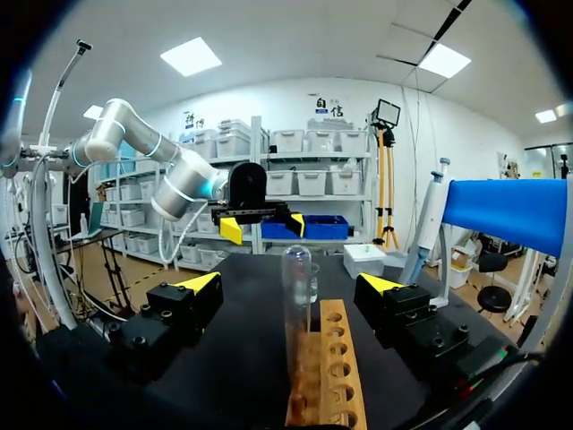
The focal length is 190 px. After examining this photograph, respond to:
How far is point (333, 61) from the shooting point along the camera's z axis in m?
1.77

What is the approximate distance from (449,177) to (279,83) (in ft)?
8.87

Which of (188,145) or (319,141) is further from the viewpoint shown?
(188,145)

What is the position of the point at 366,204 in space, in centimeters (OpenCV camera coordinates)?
(90.8, -5.7, 212.4)

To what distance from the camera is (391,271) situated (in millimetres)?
500

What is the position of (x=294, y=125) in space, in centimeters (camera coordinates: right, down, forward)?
(4.9, -108.1, 228.0)

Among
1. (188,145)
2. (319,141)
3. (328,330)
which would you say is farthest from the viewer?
(188,145)

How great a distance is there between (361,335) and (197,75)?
295.5cm

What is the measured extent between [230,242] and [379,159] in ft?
6.58

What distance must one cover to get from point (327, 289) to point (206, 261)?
75.83 inches

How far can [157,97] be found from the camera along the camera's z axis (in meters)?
2.12

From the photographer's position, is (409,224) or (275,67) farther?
(409,224)

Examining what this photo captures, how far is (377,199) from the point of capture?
1.72m

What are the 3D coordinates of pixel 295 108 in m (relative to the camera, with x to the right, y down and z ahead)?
(0.062, -1.336, 2.260)

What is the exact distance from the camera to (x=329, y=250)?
218.9 cm

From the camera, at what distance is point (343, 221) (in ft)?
6.45

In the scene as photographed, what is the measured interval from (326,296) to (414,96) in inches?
122.71

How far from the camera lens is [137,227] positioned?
7.191ft

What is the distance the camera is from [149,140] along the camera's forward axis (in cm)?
49.4

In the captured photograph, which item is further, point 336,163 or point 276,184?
point 336,163

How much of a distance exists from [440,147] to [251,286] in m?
3.08

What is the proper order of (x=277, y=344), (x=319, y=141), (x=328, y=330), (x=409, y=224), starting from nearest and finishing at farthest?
(x=328, y=330) → (x=277, y=344) → (x=319, y=141) → (x=409, y=224)

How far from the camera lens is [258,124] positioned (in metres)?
1.79
